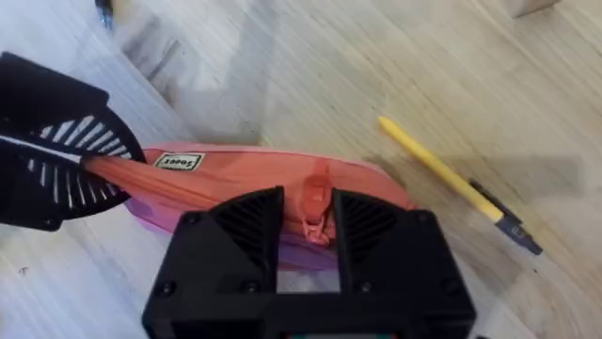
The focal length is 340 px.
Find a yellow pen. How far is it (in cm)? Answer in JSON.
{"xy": [471, 191], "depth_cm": 25.2}
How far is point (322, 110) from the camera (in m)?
0.283
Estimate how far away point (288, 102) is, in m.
0.289
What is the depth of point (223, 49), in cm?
30.1
